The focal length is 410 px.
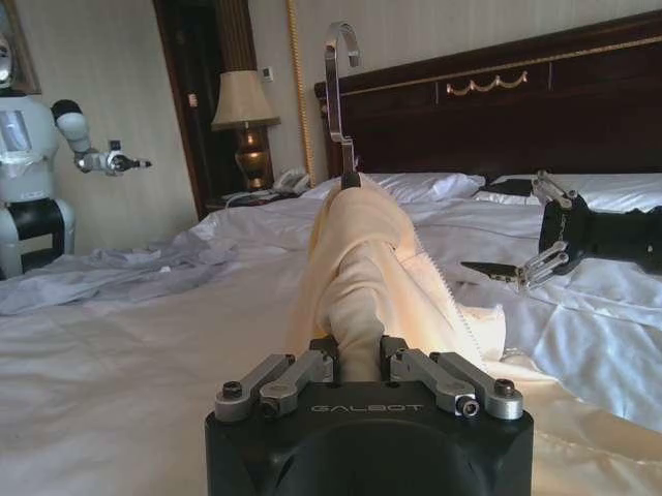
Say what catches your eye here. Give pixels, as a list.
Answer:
- fabric (363, 279)
- clothes hanger (333, 93)

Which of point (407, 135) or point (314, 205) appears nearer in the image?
point (314, 205)

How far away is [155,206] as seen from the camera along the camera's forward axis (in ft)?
11.450

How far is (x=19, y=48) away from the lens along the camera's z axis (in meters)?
2.674

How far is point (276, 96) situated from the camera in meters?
2.642

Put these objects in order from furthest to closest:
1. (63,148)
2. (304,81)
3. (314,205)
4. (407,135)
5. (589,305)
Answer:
(63,148)
(304,81)
(407,135)
(314,205)
(589,305)

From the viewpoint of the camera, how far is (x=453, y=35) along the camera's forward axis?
179.1cm

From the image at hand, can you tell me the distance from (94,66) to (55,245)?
187.9cm

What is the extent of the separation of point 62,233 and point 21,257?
20.0 cm

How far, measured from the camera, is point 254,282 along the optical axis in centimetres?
100.9

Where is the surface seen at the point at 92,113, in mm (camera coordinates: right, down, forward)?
(-1813, -1063, 3045)

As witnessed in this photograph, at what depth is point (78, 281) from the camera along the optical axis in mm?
1020

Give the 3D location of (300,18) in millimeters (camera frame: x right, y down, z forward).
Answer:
(-188, -1357, 2327)

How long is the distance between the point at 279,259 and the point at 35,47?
2839 millimetres

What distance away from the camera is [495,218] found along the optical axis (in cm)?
106.0

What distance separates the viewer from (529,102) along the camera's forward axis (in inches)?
64.42

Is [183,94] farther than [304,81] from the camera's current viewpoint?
Yes

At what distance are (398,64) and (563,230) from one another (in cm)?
181.8
